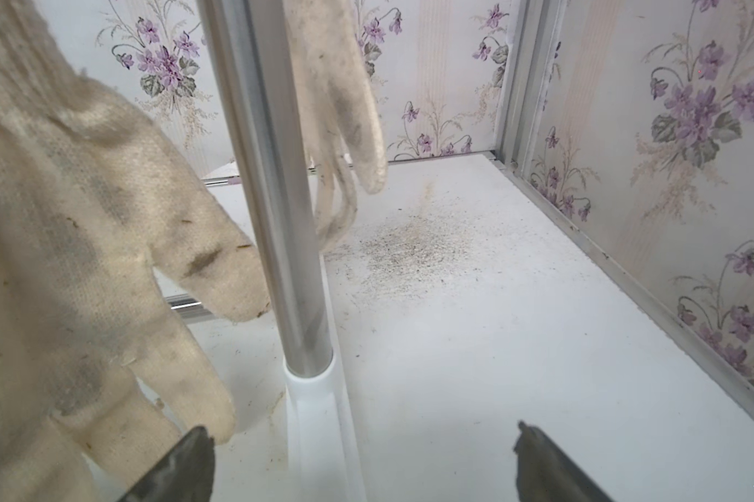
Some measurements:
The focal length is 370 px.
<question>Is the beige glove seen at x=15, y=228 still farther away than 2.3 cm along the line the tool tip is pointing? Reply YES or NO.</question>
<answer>YES.</answer>
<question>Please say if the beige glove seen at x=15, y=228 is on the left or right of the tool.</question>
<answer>left</answer>
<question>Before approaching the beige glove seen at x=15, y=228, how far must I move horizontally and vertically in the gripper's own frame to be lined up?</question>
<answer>Left 10.3 cm, up 4.1 cm.</answer>
